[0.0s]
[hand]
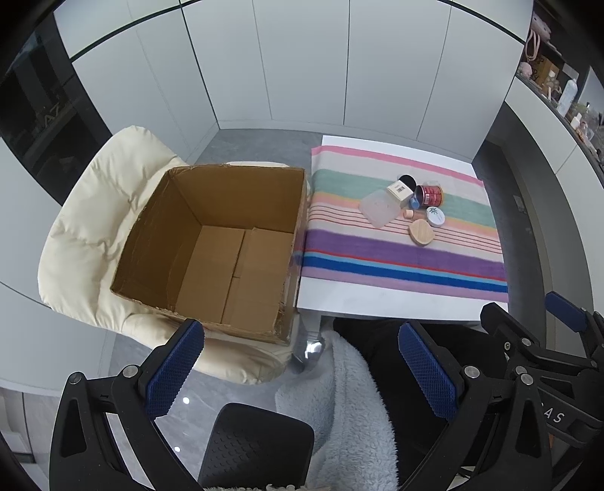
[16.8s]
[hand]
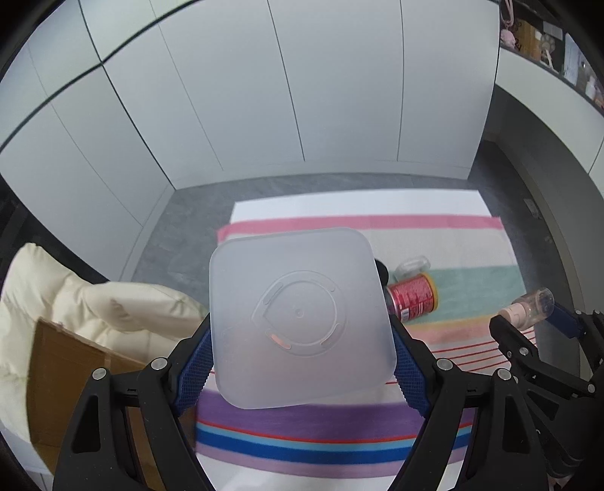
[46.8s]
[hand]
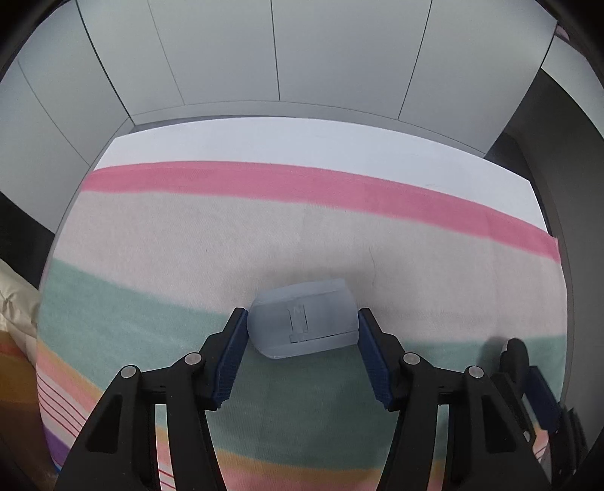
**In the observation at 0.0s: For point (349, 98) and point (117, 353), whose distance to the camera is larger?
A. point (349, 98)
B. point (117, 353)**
A. point (349, 98)

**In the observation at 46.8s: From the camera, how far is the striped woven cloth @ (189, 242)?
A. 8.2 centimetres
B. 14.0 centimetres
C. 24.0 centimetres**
B. 14.0 centimetres

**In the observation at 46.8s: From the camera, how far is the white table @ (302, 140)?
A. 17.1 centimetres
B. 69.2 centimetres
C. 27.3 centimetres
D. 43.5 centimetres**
A. 17.1 centimetres

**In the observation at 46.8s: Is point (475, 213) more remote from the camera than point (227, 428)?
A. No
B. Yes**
B. Yes

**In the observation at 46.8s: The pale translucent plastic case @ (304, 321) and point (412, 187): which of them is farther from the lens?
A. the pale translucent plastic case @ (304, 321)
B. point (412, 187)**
B. point (412, 187)

